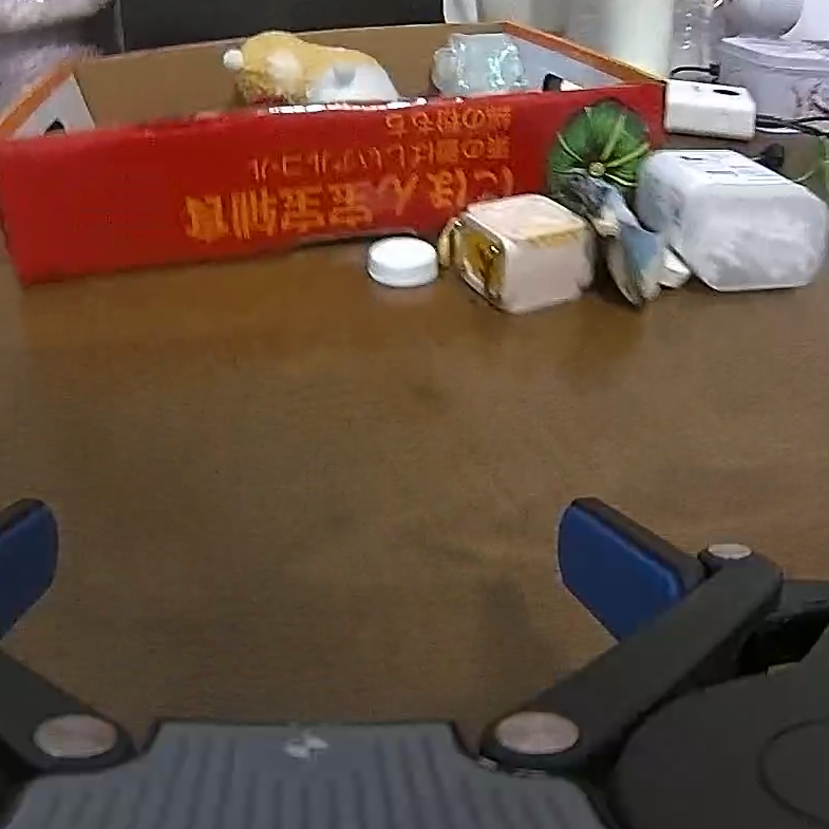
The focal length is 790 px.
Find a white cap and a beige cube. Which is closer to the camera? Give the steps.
White cap: at (402, 264), depth: about 32.7 cm
Beige cube: at (523, 251), depth: about 29.0 cm
Compare the depths: 29.0 < 32.7
Closer: beige cube
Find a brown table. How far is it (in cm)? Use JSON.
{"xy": [210, 428], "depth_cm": 25.0}
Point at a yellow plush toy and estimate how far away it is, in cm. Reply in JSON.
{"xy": [295, 68], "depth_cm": 48.2}
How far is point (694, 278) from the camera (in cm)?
31.6
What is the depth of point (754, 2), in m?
0.616
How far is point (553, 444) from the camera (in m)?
0.230
